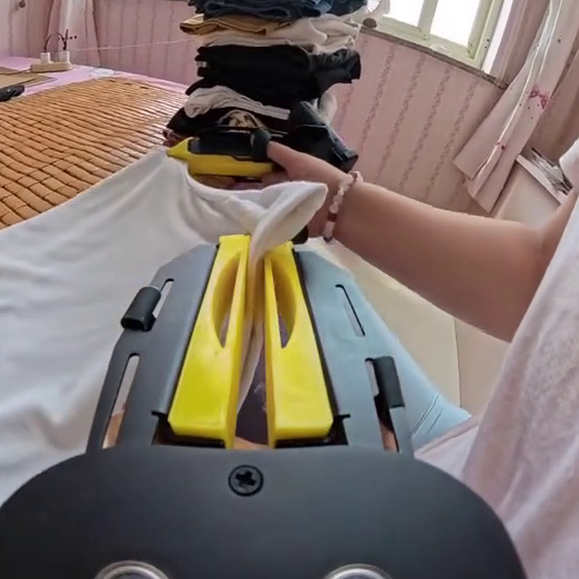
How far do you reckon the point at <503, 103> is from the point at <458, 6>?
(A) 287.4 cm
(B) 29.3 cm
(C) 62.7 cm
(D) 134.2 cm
(C)
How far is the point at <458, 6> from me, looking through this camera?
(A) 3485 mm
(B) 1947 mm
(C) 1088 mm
(C)
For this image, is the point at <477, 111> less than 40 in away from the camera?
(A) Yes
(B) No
(B)
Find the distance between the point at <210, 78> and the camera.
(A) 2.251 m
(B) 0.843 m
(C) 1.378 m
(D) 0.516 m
(D)
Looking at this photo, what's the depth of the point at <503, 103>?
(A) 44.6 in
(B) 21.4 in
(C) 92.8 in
(A)
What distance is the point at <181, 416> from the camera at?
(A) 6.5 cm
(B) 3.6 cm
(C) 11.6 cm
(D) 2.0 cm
(A)
